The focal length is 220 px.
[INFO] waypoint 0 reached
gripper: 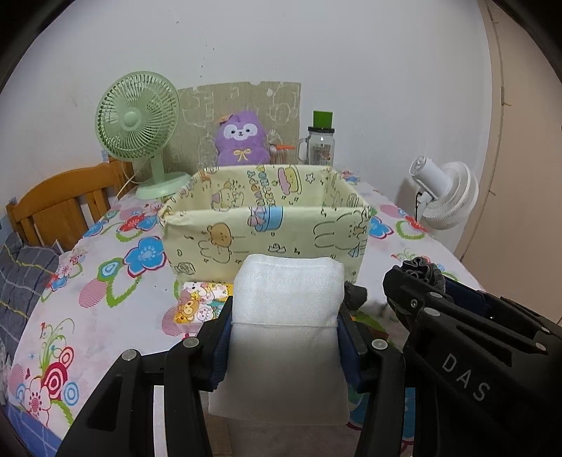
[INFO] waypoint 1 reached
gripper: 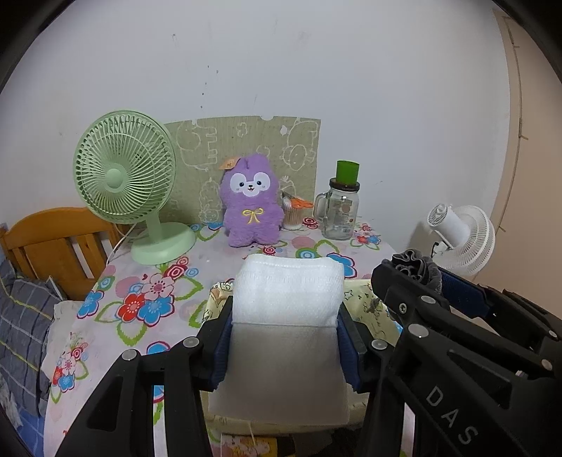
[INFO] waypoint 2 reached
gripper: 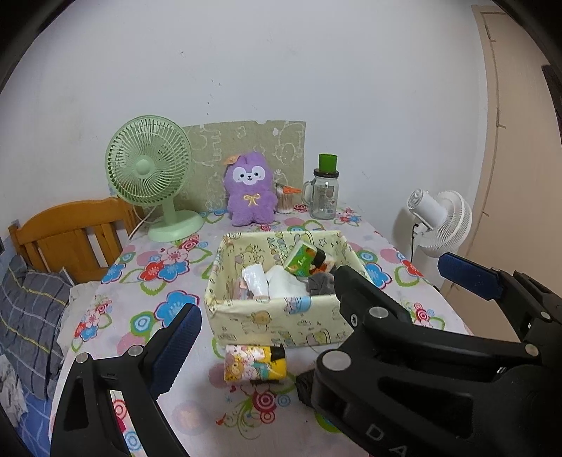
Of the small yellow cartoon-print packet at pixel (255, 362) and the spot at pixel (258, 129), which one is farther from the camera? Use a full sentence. Of the spot at pixel (258, 129) and the small yellow cartoon-print packet at pixel (255, 362), the more remote from the camera is the spot at pixel (258, 129).
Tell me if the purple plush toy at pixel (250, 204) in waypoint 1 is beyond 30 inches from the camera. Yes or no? no
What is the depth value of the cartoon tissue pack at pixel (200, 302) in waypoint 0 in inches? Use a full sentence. The depth of the cartoon tissue pack at pixel (200, 302) in waypoint 0 is 7.1 inches.
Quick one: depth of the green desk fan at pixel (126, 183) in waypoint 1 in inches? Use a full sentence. Seen from the camera, the green desk fan at pixel (126, 183) in waypoint 1 lies at a depth of 10.7 inches.
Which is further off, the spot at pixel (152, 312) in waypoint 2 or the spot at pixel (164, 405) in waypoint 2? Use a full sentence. Looking at the spot at pixel (152, 312) in waypoint 2 and the spot at pixel (164, 405) in waypoint 2, the one further back is the spot at pixel (152, 312) in waypoint 2.
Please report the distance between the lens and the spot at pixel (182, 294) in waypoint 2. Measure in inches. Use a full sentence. The distance from the camera to the spot at pixel (182, 294) in waypoint 2 is 13.5 inches.
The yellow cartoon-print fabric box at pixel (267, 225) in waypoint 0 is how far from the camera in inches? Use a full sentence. The camera's distance to the yellow cartoon-print fabric box at pixel (267, 225) in waypoint 0 comes out to 6.8 inches.
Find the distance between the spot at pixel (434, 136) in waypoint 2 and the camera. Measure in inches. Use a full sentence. The spot at pixel (434, 136) in waypoint 2 lies at roughly 26.4 inches from the camera.
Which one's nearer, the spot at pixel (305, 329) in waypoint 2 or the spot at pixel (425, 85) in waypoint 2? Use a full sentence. From the camera's viewpoint, the closer of the spot at pixel (305, 329) in waypoint 2 and the spot at pixel (425, 85) in waypoint 2 is the spot at pixel (305, 329) in waypoint 2.
